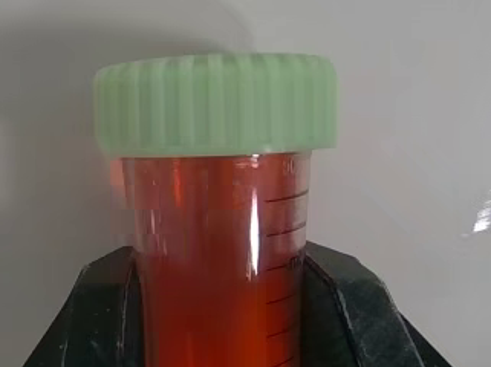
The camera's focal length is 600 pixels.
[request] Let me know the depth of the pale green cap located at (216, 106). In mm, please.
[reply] 75 millimeters
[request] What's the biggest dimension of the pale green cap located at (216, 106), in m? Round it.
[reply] 0.04 meters
